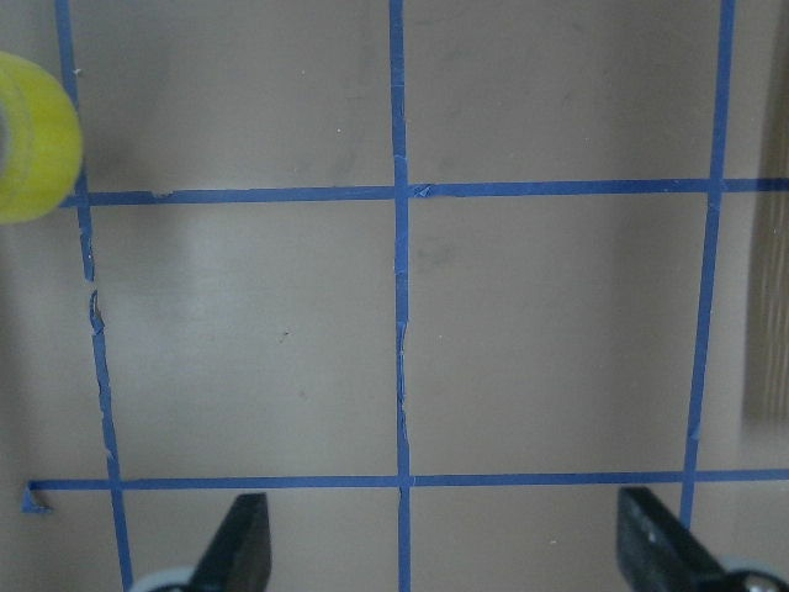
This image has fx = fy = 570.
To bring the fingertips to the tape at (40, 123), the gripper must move 23.2 centimeters to the left, 14.2 centimeters up and 20.7 centimeters forward.
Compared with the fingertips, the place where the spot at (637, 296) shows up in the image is higher.
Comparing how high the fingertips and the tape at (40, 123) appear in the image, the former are lower.
